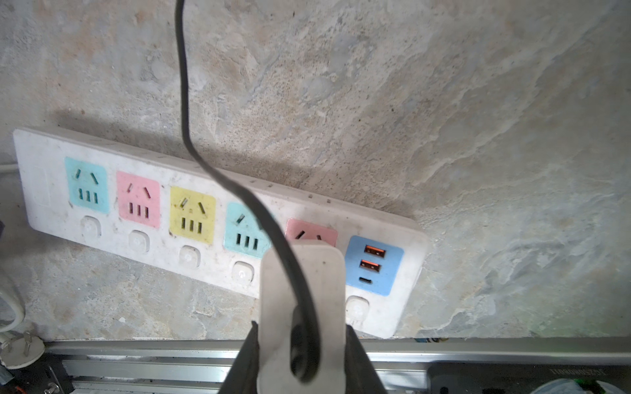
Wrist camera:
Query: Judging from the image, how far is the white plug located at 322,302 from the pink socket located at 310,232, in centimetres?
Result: 6.6 cm.
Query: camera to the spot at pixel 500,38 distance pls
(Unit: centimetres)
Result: 12.7 cm.
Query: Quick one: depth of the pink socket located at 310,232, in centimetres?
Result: 14.4 cm.
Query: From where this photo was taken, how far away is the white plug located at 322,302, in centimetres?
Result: 8.1 cm.
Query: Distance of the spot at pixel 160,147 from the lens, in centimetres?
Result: 17.9 cm.
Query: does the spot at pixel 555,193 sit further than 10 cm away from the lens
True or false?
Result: True.
